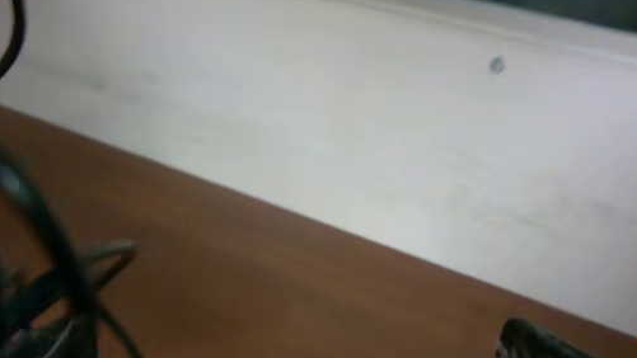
Comparing the surface at (207, 191) with the pale wall at (341, 128), the object at greater depth is the surface at (207, 191).
The surface at (532, 12) lies at a distance from the pale wall at (341, 128) of about 29 cm.
From the lens, the surface at (478, 323) is about 61 cm away.
Measured from the camera, the surface at (532, 12) is 52 cm away.
The z-distance from the camera to the surface at (260, 254) is 65 cm.
Along the camera's viewing axis, the surface at (265, 271) is 62 cm out.
The surface at (265, 271) lies at a distance from the surface at (210, 33) of about 38 cm.
